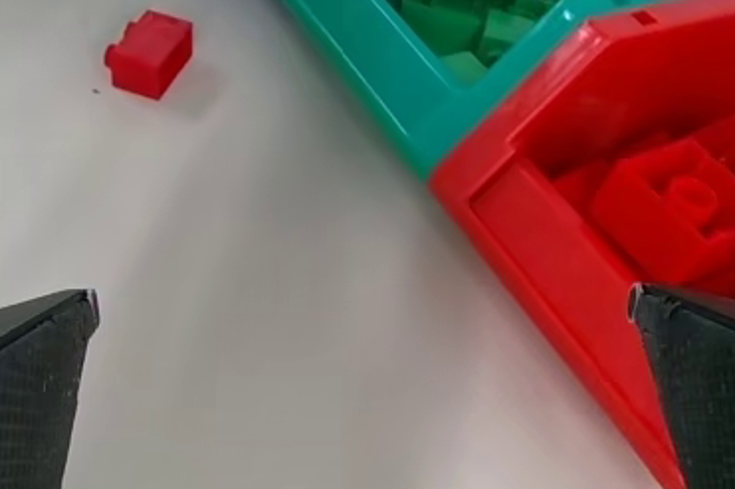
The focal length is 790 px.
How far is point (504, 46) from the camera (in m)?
0.276
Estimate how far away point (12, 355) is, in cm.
7.7
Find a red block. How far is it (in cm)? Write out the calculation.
Pixel: (155, 50)
Edges: (125, 32), (176, 72)
Size in the image = √((176 − 125)² + (72 − 32)²) = 65 px
Real size ≈ 2.3 cm
Distance = focal length × real size / size in the image = 790 × 2.3 / 65 = 28.0 cm
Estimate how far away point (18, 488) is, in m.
0.076
